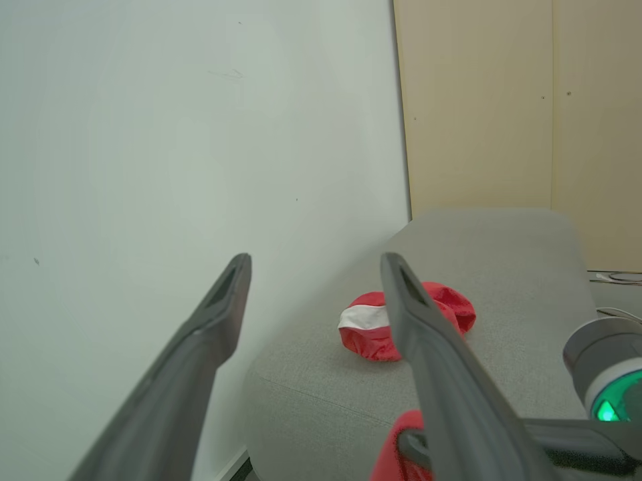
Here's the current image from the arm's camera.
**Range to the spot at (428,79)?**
42.9 in

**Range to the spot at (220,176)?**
24.8 in

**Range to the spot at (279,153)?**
30.7 in

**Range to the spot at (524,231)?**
32.2 in

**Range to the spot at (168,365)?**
2.7 in

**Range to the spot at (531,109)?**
38.2 in

